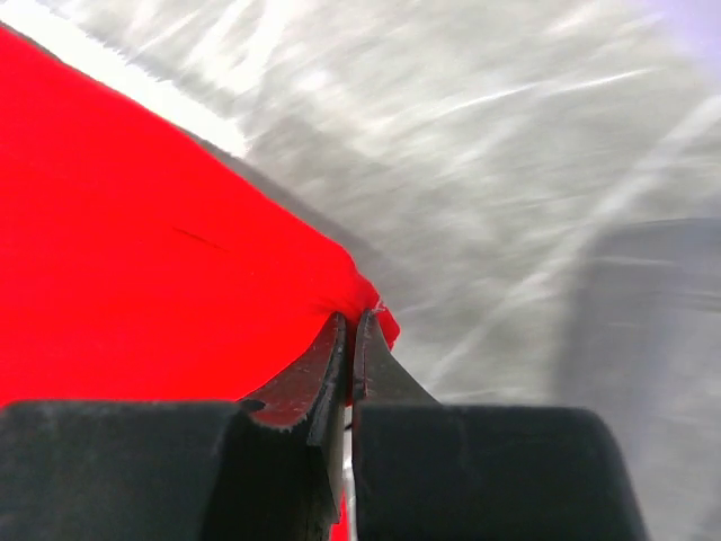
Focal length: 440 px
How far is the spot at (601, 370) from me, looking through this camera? I'd say 10.4 in.
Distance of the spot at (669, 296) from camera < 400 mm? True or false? True
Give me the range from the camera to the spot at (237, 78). 7.9 in or so.
